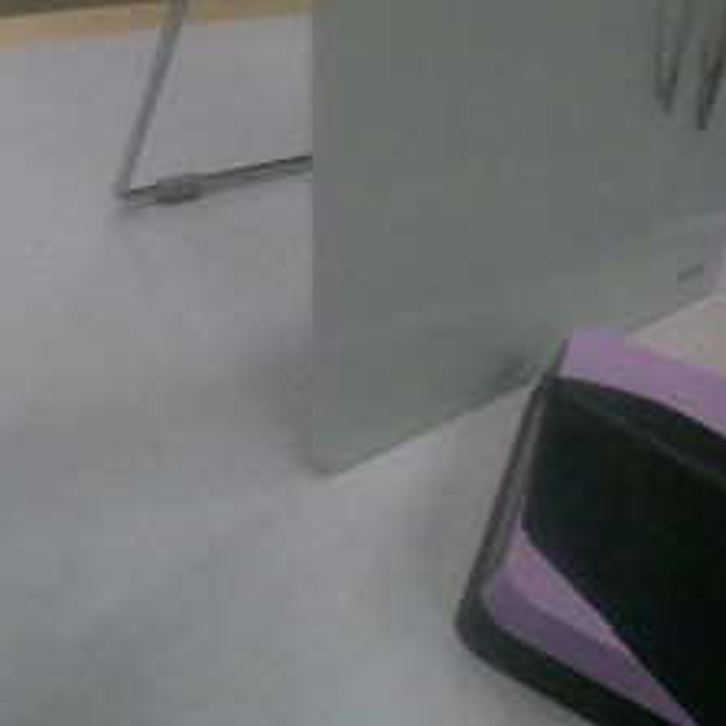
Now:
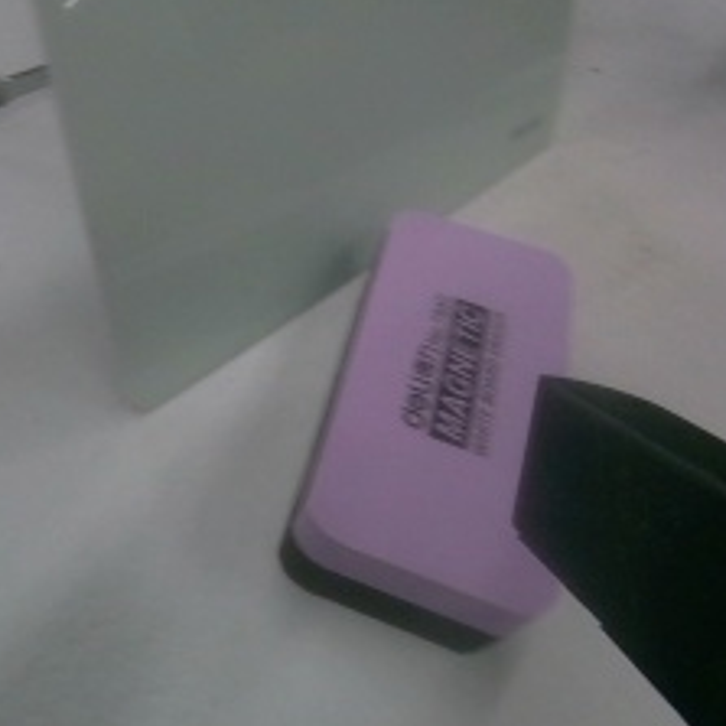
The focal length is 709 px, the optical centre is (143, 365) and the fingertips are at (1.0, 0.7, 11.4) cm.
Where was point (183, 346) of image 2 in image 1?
[369, 419]
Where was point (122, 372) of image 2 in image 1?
[315, 432]
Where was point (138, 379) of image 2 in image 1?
[328, 441]
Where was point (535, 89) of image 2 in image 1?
[702, 238]
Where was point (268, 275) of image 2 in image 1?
[449, 367]
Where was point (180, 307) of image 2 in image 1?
[374, 381]
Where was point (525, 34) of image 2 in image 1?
[700, 185]
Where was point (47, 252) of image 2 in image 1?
[242, 322]
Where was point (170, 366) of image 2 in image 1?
[356, 435]
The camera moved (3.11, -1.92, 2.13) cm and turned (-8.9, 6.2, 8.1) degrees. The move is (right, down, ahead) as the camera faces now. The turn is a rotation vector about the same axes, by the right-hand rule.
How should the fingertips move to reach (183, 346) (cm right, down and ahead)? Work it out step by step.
In image 1: (369, 419)
Lens distortion: small
Corrected for the turn = (369, 419) rotated by (8.9, -6.2, -8.1) degrees = (285, 283)
Shift in x = 285 − 183 = 102 px
Pixels from centre = 285 − 143 = 142 px
Depth = (focal length × move right − pixels from centre × move ahead) ÷ shift = (709 × 3.11 − 142 × 2.13) ÷ 102 = (2204.99 − 302.46) ÷ 102 = 1902.53 ÷ 102 = 18.7 cm
Right of the camera = (x − centre x) × depth ÷ focal length = (183 − 143) × 18.7 ÷ 709 = 1.1 cm
Down from the camera = (y − centre y) × depth ÷ focal length = (346 − 365) × 18.7 ÷ 709 = -0.5 cm
From the fingertips = (right, down, depth) − fingertips = (1.1, -0.5, 18.7) − (1.0, 0.7, 11.4) = (0.1, -1.2, 7.3) cm
If I closed now, would that point be between the fingertips? no
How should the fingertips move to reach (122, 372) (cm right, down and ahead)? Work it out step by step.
In image 1: (315, 432)
Lens distortion: small
Corrected for the turn = (315, 432) rotated by (8.9, -6.2, -8.1) degrees = (235, 303)
Shift in x = 235 − 122 = 113 px
Pixels from centre = 235 − 143 = 92 px
Depth = (focal length × move right − pixels from centre × move ahead) ÷ shift = (709 × 3.11 − 92 × 2.13) ÷ 113 = (2204.99 − 195.96) ÷ 113 = 2009.03 ÷ 113 = 17.8 cm
Right of the camera = (x − centre x) × depth ÷ focal length = (122 − 143) × 17.8 ÷ 709 = -0.5 cm
Down from the camera = (y − centre y) × depth ÷ focal length = (372 − 365) × 17.8 ÷ 709 = 0.2 cm
From the fingertips = (right, down, depth) − fingertips = (-0.5, 0.2, 17.8) − (1.0, 0.7, 11.4) = (-1.5, -0.5, 6.4) cm
If I closed now, would that point be between the fingertips? no
